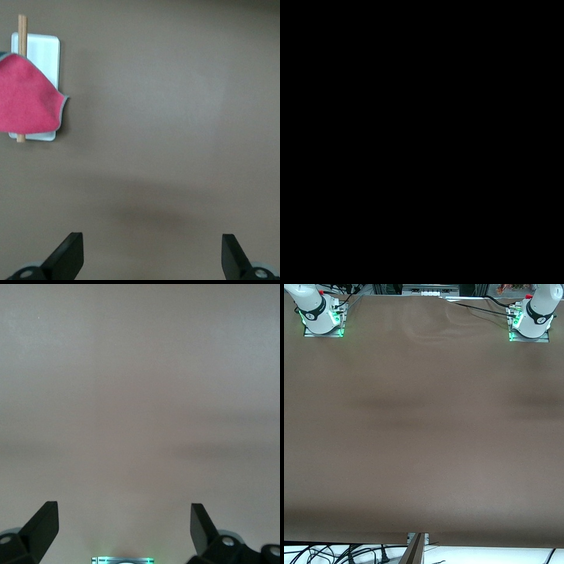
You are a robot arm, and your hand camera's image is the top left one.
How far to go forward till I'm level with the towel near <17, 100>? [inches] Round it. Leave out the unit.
11
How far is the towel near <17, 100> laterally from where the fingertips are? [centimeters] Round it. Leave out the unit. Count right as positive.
-28
